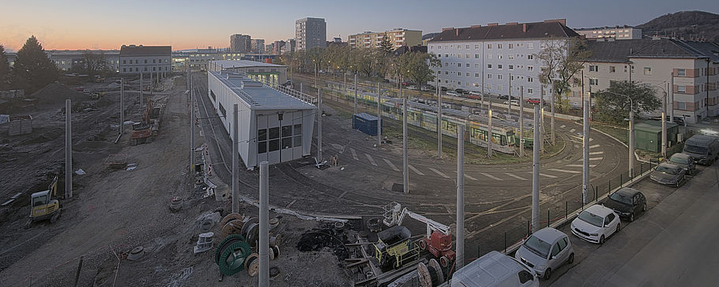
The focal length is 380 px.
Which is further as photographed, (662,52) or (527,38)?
(527,38)

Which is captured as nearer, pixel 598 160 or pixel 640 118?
pixel 598 160

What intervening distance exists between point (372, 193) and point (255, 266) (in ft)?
33.7

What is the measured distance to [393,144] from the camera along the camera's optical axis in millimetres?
34617

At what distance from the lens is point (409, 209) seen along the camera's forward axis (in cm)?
1951

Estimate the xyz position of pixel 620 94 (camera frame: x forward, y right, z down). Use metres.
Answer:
(37.86, 25.92, -4.85)

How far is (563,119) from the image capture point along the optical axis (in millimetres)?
45860

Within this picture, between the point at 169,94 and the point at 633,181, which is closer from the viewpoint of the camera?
the point at 633,181

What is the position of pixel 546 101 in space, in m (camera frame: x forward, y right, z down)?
(54.82, 26.95, -6.14)

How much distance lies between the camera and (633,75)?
1782 inches

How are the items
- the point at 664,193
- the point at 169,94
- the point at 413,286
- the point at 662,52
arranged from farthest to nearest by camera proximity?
the point at 169,94 → the point at 662,52 → the point at 664,193 → the point at 413,286

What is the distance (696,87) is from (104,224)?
175 feet

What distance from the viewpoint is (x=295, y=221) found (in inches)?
694

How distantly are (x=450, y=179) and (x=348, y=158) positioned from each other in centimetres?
884

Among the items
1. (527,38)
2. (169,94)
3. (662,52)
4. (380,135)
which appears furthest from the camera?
(169,94)

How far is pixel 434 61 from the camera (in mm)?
74963

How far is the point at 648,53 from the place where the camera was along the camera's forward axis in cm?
4379

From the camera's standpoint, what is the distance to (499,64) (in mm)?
64972

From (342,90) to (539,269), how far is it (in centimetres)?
5811

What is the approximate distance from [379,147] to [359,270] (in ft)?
67.9

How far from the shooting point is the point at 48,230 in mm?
18138

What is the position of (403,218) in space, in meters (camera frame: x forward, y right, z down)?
(16.83, 1.96, 3.38)

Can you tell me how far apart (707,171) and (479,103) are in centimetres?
3422
